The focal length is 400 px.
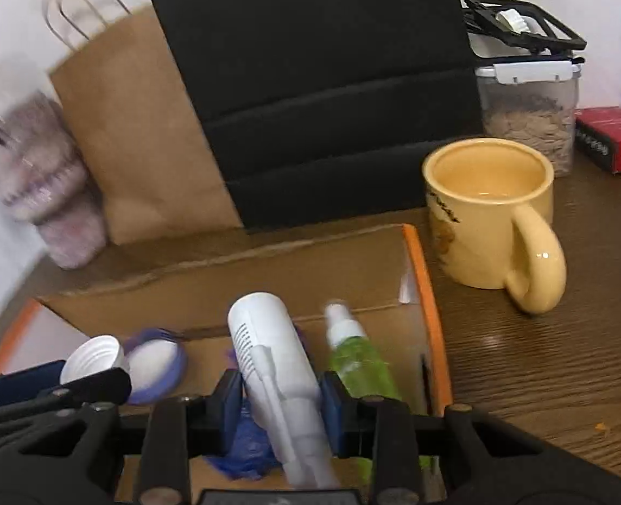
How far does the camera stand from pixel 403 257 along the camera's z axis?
0.839ft

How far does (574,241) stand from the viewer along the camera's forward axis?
0.28 metres

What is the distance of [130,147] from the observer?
1.385 ft

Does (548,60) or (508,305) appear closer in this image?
(508,305)

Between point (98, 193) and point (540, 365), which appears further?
point (98, 193)

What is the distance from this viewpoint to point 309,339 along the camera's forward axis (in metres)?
0.28

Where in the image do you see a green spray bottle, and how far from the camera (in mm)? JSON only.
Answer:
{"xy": [355, 359], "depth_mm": 223}

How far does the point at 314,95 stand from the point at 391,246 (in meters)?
0.16

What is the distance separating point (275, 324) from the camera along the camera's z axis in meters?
0.15

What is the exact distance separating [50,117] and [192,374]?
39.3 cm

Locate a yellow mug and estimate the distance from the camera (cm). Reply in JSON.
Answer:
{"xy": [492, 213], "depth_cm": 23.2}

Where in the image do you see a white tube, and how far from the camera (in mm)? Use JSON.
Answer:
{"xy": [274, 371], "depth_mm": 131}

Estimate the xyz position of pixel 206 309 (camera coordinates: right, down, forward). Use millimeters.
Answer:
(-79, 43, 300)

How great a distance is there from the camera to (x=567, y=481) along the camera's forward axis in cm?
5.1

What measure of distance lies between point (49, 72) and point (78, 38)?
0.06m

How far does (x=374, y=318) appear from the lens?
277mm

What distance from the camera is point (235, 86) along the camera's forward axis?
33.2cm

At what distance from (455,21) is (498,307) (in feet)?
0.72

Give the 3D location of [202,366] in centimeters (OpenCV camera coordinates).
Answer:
(-8.1, 8.5, 28.8)

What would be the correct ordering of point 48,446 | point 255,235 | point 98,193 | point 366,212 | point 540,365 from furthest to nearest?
point 98,193 → point 255,235 → point 366,212 → point 540,365 → point 48,446
